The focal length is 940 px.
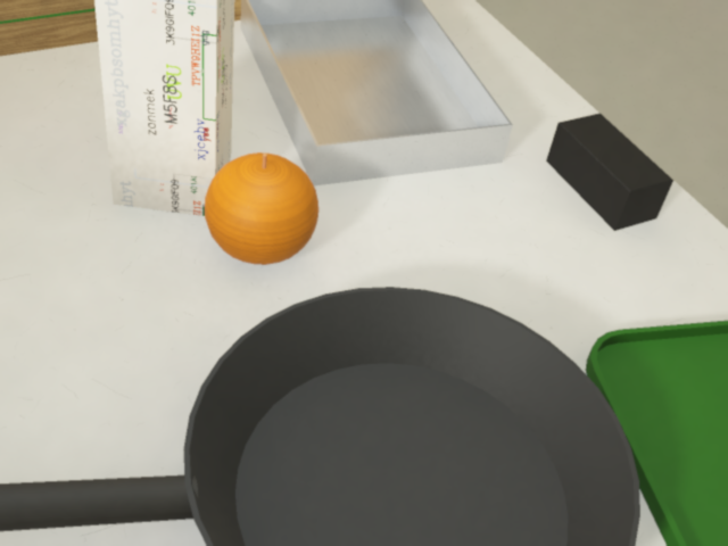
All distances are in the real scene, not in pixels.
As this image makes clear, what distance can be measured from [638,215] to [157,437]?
1.306 ft

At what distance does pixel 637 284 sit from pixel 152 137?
1.166 feet

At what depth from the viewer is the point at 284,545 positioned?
0.489 meters

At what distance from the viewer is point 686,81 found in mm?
2760

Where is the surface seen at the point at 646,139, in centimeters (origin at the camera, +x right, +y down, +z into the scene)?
(76.0, -35.9, 251.6)

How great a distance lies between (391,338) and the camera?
1.914 feet

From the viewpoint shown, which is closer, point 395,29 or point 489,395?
point 489,395

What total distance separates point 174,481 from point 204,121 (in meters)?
0.254

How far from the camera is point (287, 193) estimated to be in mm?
600

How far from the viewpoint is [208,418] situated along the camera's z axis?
50.3cm

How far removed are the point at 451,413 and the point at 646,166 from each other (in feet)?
0.898

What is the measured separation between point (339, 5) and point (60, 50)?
0.256 m

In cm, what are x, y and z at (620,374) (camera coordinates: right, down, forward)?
(16.6, 6.6, 60.5)

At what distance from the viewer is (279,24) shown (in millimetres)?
869

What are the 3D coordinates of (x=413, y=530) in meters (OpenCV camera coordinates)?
(0.027, 0.139, 0.505)

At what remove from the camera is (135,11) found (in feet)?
1.842

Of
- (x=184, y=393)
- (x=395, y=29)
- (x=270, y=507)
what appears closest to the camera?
(x=270, y=507)

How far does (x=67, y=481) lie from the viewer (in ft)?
1.464

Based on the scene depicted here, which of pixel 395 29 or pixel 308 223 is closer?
pixel 308 223

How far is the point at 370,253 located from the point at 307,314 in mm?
117

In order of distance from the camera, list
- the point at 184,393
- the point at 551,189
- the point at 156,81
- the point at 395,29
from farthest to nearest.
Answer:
1. the point at 395,29
2. the point at 551,189
3. the point at 156,81
4. the point at 184,393

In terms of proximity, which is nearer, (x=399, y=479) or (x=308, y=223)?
(x=399, y=479)

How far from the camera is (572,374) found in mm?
548
